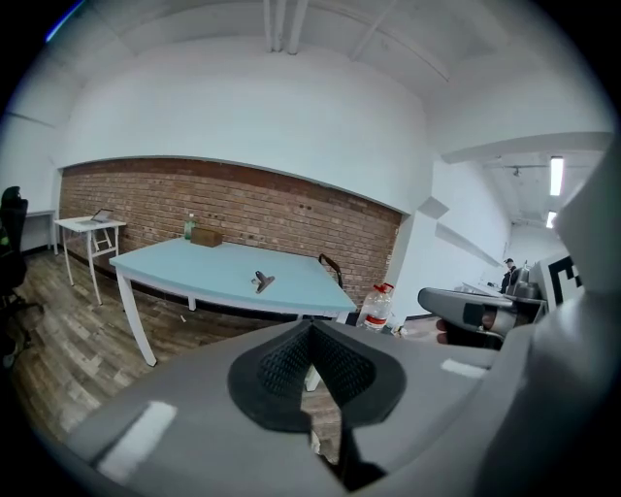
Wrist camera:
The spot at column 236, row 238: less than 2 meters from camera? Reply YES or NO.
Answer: YES
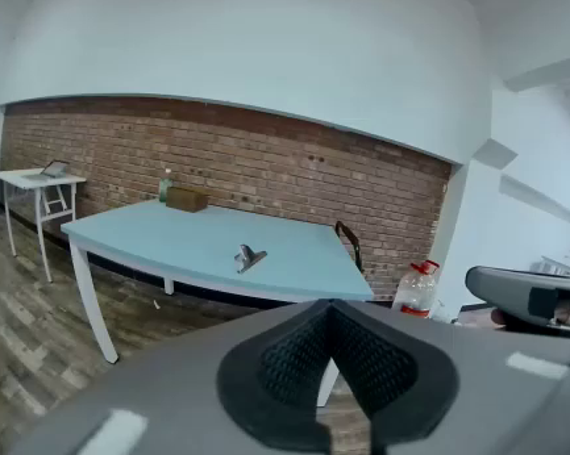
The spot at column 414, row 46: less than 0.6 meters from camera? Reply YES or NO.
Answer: NO
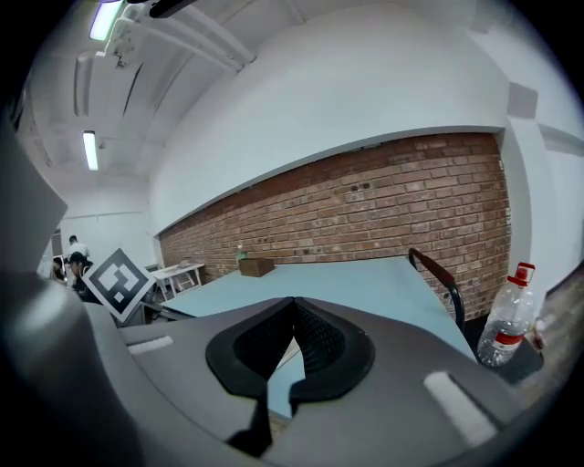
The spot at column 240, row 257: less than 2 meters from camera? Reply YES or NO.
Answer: YES
